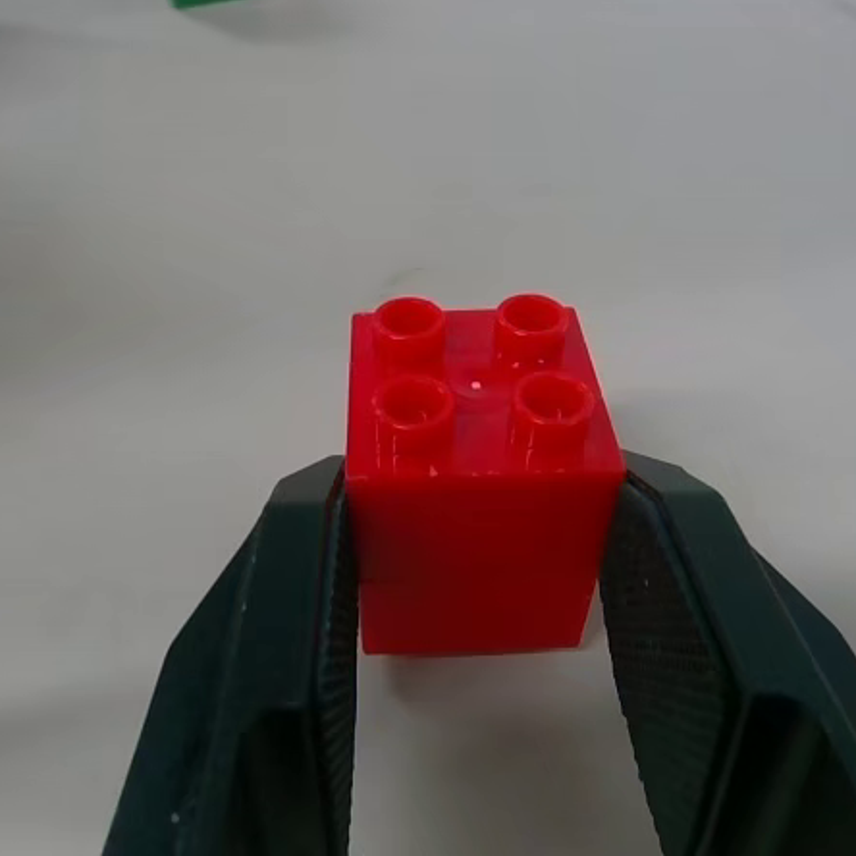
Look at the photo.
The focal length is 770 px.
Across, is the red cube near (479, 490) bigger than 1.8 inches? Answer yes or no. no
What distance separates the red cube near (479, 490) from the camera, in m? about 0.081 meters
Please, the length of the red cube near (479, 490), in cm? about 4.4 centimeters
